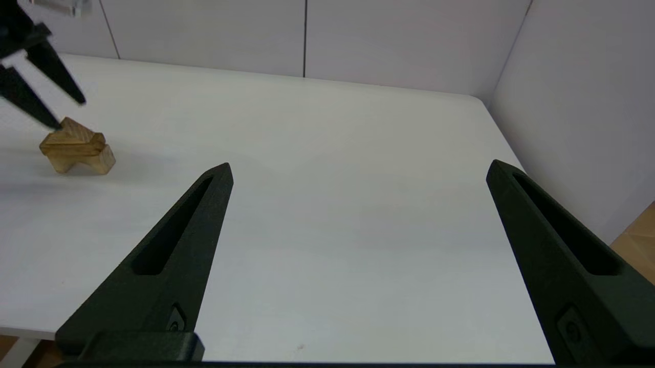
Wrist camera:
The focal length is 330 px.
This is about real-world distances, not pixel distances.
Going straight from the spot at [151, 129] to the spot at [638, 73] covers 603mm.
The camera sees the spot at [577, 143] at a depth of 411mm.
The distance between the lens and the spot at [317, 112] is 563mm.
The z-distance from the camera to the spot at [458, 17] is 566mm.
